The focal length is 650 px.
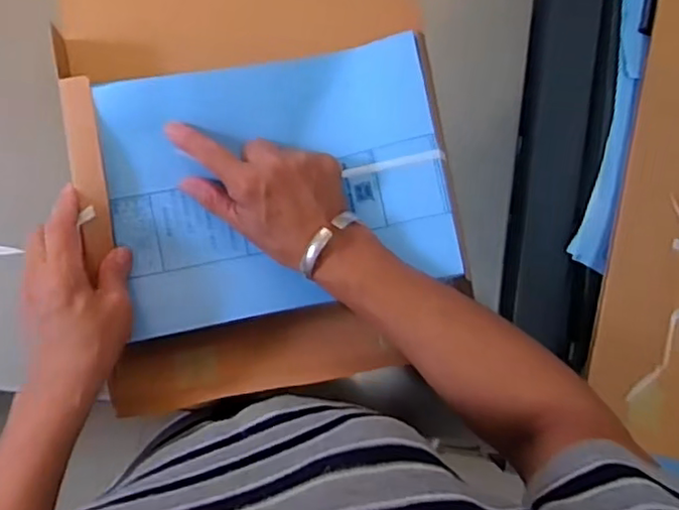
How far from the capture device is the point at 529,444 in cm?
44.9

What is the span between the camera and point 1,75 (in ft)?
1.841

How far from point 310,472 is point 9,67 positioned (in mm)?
446

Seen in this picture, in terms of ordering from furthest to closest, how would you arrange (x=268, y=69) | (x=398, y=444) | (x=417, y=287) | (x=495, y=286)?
(x=495, y=286), (x=268, y=69), (x=417, y=287), (x=398, y=444)

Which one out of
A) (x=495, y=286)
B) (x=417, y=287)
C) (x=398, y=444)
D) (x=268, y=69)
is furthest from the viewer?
(x=495, y=286)

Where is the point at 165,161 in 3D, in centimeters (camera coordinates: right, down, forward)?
(-14.6, -7.8, 54.3)

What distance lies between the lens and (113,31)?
67.2 centimetres

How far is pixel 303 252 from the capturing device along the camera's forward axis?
0.506 meters

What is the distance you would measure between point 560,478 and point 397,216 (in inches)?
9.88

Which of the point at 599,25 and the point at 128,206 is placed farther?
the point at 599,25

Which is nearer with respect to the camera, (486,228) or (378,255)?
(378,255)

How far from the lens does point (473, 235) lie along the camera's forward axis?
0.664m

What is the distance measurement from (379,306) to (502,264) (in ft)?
0.585

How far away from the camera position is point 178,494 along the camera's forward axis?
36.2cm

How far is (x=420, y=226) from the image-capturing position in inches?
21.37

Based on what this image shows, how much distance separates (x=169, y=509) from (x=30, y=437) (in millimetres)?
151

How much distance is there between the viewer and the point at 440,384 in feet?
1.602

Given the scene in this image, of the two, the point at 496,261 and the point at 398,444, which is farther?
the point at 496,261

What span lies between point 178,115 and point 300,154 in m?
0.116

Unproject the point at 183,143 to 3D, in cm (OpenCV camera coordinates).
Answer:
(-12.5, -8.9, 51.8)

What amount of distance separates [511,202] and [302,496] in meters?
0.388

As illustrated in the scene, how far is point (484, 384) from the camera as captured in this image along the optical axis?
46.5cm

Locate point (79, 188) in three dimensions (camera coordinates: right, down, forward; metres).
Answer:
(-0.208, -0.053, 0.516)
